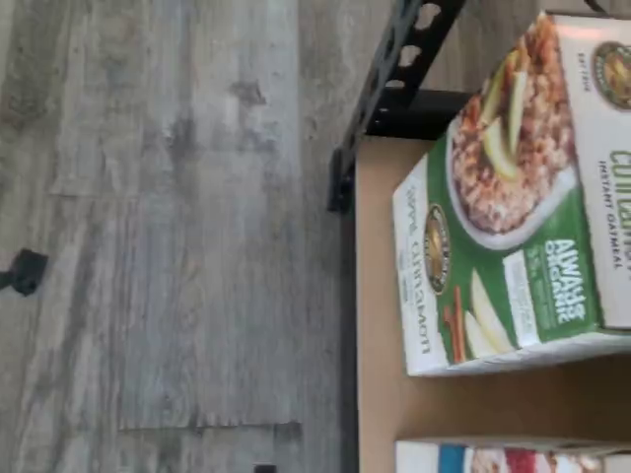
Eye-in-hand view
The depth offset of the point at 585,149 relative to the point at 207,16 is -32.4 centimeters.
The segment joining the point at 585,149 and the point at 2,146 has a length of 44.1 centimeters.
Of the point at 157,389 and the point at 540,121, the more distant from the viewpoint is the point at 157,389.
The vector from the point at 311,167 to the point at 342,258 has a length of 8.5 centimeters.
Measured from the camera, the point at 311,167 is 50.5 centimeters away.
